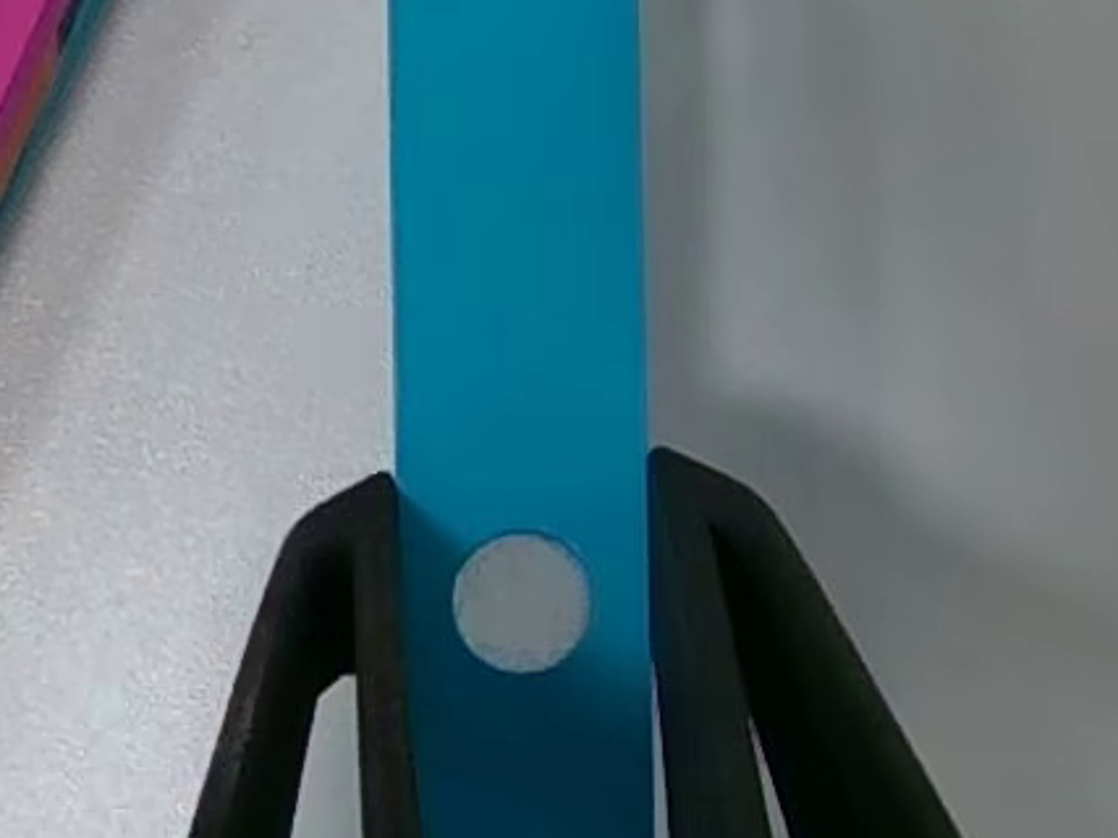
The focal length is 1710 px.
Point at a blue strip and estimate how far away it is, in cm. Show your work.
Position in the image: (519, 216)
Endpoints: (398, 571), (647, 558)
Span in pixels = sqrt((647 - 398)**2 + (571 - 558)**2) = 249 px
Physical span ~ 1.8 cm
Depth = focal length * physical span / span in pixels = 1710 * 1.8 / 249 = 12.4 cm
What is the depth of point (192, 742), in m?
0.151
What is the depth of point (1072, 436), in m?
0.142
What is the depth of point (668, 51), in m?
0.143
